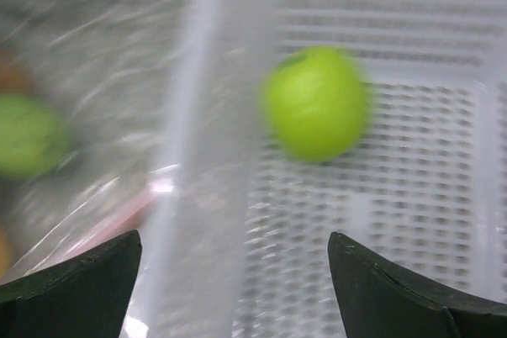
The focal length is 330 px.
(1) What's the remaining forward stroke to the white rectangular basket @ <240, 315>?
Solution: 19 mm.
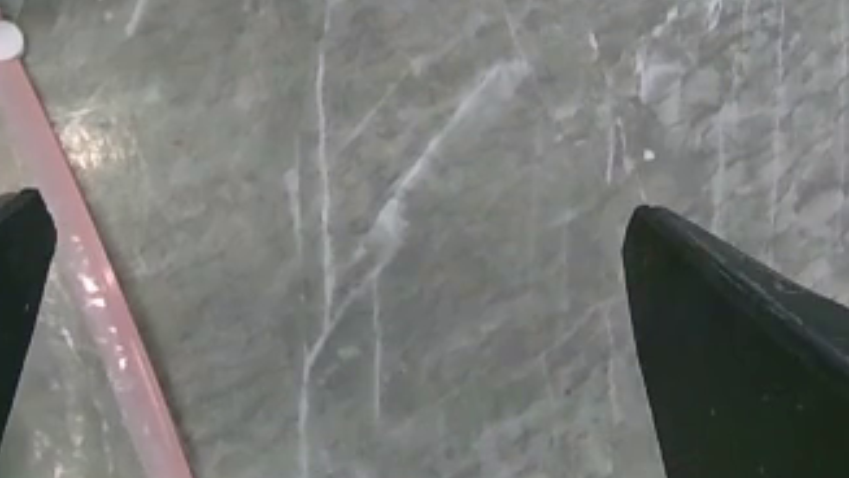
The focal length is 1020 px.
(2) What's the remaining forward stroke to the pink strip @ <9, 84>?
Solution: 173 mm.
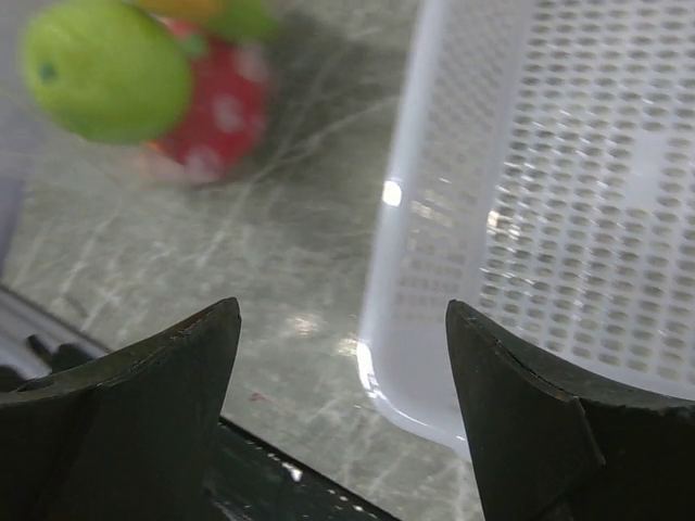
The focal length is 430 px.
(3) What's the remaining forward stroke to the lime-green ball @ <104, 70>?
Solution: 132 mm.
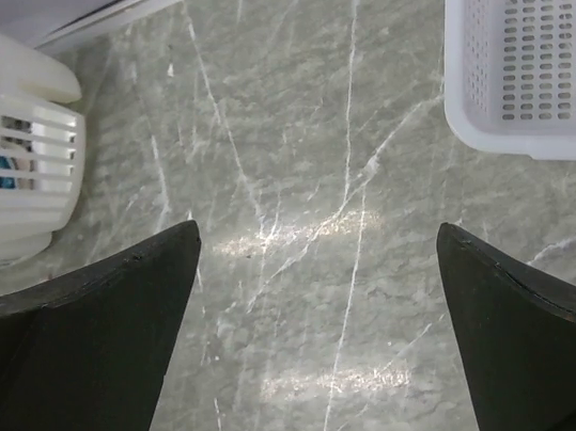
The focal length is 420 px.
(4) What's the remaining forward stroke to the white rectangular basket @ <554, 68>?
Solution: 252 mm.
